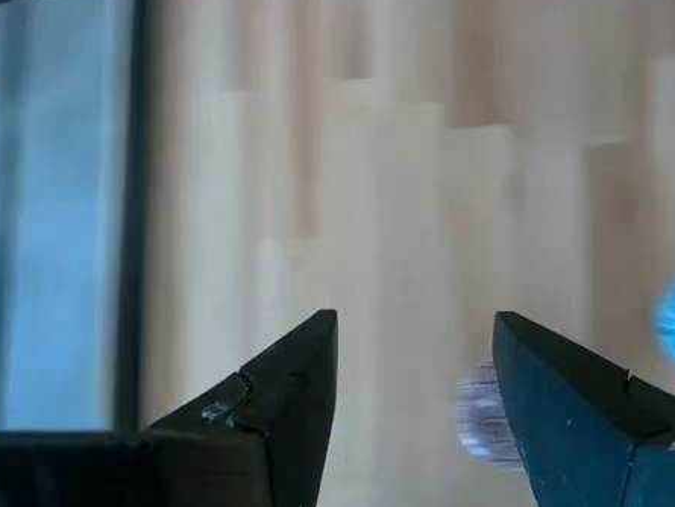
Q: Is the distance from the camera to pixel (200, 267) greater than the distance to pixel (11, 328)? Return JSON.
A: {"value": false}
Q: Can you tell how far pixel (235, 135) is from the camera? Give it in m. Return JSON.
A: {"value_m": 0.389}
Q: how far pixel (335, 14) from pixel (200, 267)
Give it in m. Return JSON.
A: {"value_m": 0.217}
